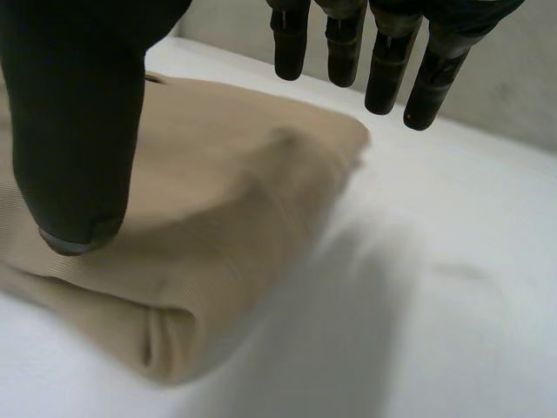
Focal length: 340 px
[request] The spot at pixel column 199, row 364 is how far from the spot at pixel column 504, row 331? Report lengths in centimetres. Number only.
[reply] 16
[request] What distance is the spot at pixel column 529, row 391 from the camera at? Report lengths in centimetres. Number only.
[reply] 15
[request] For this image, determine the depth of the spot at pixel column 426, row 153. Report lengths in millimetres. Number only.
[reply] 410
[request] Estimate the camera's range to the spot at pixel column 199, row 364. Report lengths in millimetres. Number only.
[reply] 138
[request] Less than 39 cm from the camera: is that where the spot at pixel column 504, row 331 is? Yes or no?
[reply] yes
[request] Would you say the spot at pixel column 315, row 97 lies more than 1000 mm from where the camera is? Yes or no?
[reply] no
